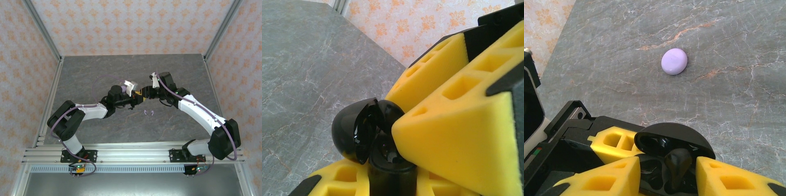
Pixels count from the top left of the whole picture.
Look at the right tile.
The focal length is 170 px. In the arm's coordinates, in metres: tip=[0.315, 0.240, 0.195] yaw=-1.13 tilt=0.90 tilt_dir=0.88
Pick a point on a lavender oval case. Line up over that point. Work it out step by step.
Lavender oval case: at (673, 61)
Going straight down, the gripper lands at: (667, 164)
Gap right in the picture ≈ -0.068 m, after correcting for the viewing angle (in raw pixels, the point is right of the landing spot)
Gap up in the picture ≈ 0.166 m
Picture right, in the arm's axes = (cos(yaw), sin(yaw)) = (cos(-1.13), sin(-1.13)) = (0.427, -0.904)
Picture up, in the arm's axes = (-sin(yaw), cos(yaw)) = (0.904, 0.427)
Move = gap right × picture right + gap up × picture up = -0.068 × (0.427, -0.904) + 0.166 × (0.904, 0.427) = (0.121, 0.132) m
New position = tip + move = (0.315, 0.240) + (0.121, 0.132) = (0.436, 0.372) m
Length of the move = √(0.121² + 0.132²) = 0.179 m
Lined up before the move (within 0.02 m)? 0.179 ≥ 0.02, so no
